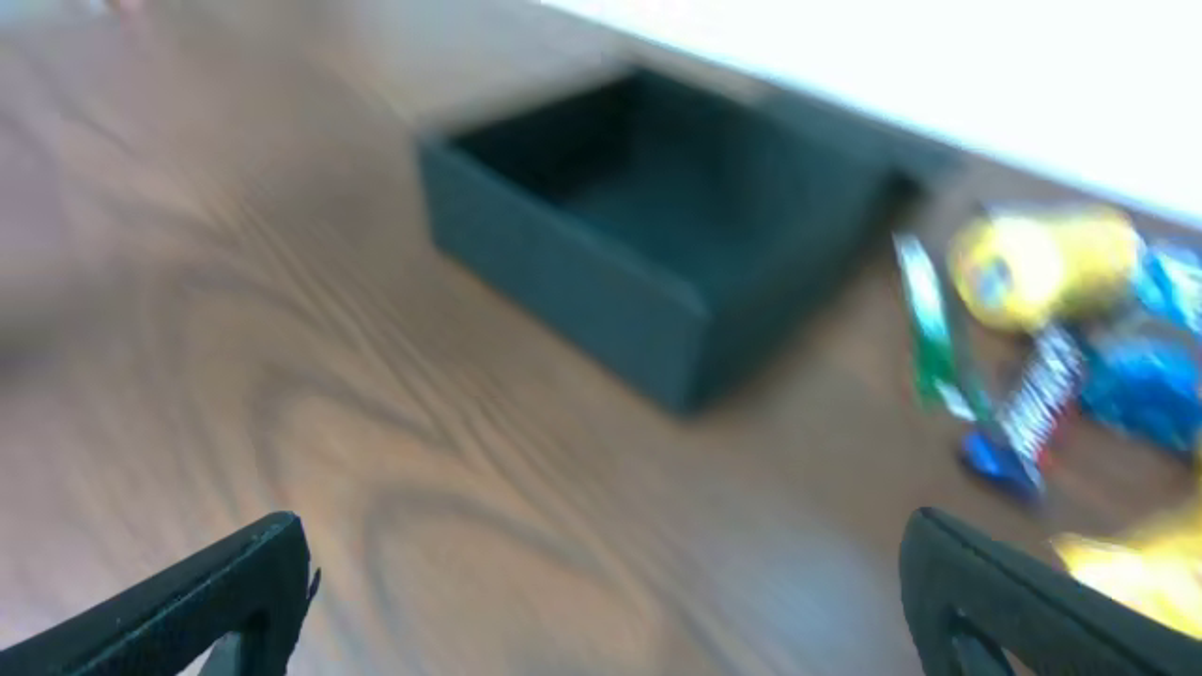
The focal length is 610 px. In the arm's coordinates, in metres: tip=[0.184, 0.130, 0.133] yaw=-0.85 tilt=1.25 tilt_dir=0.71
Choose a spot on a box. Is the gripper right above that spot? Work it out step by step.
Box: pixel (656, 207)
Going straight down, the gripper lands: below the image
Gap right in the image ≈ 0.046 m
Gap up in the image ≈ 0.335 m
Image right, in the arm's axes = (cos(yaw), sin(yaw)) = (cos(-0.85), sin(-0.85)) = (0.660, -0.751)
Image up, in the arm's axes = (-sin(yaw), cos(yaw)) = (0.751, 0.660)
Move = gap right * image right + gap up * image up = 0.046 * (0.660, -0.751) + 0.335 * (0.751, 0.660) = (0.282, 0.187) m
Goal = tip + move = (0.184, 0.130) + (0.282, 0.187) = (0.466, 0.317) m
Distance to move = sqrt(0.282^2 + 0.187^2) = 0.338 m
Lined up (within 0.02 m)? 0.338 >= 0.02, so no
